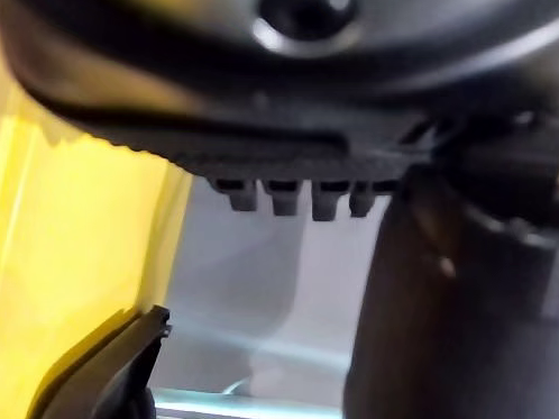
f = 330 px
Where along the depth axis is the point at (366, 185), counting from the camera?
3.8 in

Distance between the point at (474, 14) and the point at (367, 372) please
2.4 in

How far does the camera sit from the point at (367, 372)?
2.4 in

So how far away from us is the point at (381, 251) in this picture?
2.4 in

Kindly provide the distance between the point at (186, 85) and the point at (381, 251).
1.7 in

Order the point at (366, 412) and the point at (557, 266) by distance to the camera: which is closest?
the point at (557, 266)

How far does the point at (186, 85) lie from the point of view of this shot?
2.0 in

